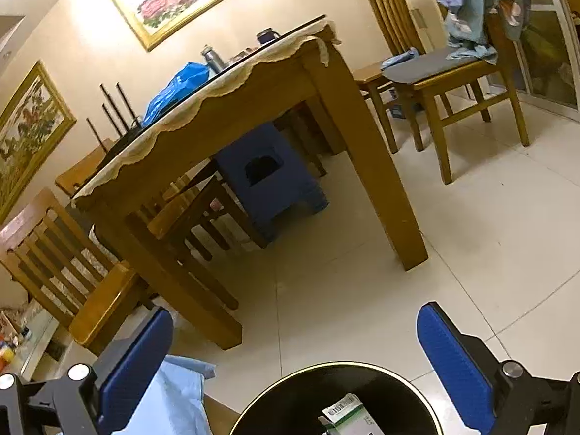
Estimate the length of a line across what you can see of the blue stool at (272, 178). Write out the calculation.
Real size ~ 34.2 cm
Edge pixels: (239, 200), (301, 160)
Size in the image = sqrt((301 - 239)**2 + (200 - 160)**2) = 74 px
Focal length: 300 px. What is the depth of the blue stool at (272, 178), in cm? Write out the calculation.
Depth = focal length * real size / size in the image = 300 * 34.2 / 74 = 138.6 cm
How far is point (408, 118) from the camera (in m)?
1.32
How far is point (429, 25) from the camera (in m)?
1.49
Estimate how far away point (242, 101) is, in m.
0.63
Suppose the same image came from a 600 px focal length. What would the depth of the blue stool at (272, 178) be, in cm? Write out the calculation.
Depth = focal length * real size / size in the image = 600 * 34.2 / 74 = 277.3 cm
